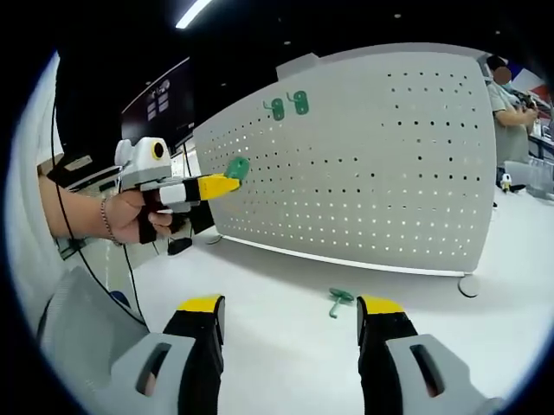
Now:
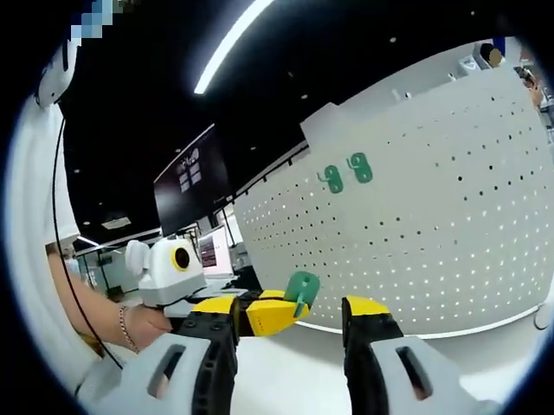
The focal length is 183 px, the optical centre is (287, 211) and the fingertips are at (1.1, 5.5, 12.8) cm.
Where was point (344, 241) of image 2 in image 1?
[280, 161]
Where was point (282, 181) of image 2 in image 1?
[236, 108]
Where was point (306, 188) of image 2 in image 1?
[255, 115]
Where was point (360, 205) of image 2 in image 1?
[297, 132]
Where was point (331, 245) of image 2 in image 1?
[269, 164]
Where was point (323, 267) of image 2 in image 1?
[260, 184]
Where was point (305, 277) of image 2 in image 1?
[240, 161]
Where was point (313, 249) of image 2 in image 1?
[254, 166]
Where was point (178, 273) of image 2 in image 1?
[154, 161]
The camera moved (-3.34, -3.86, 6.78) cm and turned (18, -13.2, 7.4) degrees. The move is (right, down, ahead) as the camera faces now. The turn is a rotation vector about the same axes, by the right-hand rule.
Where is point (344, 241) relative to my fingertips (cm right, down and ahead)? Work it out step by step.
Same point in image 1: (280, 161)
Lens distortion: too large to triangulate
Estimated depth ≈ 28.9 cm
Right of the camera ≈ 9.5 cm
Down from the camera ≈ 4.9 cm
Offset = (right, down, depth) − fingertips = (9.5, 4.9, 28.9) − (1.1, 5.5, 12.8) = (8.4, -0.6, 16.1) cm
Between the fingers? no
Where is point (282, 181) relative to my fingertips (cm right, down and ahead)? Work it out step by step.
Same point in image 1: (236, 108)
Lens distortion: too large to triangulate
Estimated depth ≈ 36.1 cm
Right of the camera = (x − centre x) × depth ÷ focal length = (282 − 287) × 36.1 ÷ 183 = -1.0 cm
Down from the camera = (y − centre y) × depth ÷ focal length = (181 − 211) × 36.1 ÷ 183 = -5.9 cm
Offset = (right, down, depth) − fingertips = (-1.0, -5.9, 36.1) − (1.1, 5.5, 12.8) = (-2.1, -11.4, 23.3) cm
Between the fingers? no
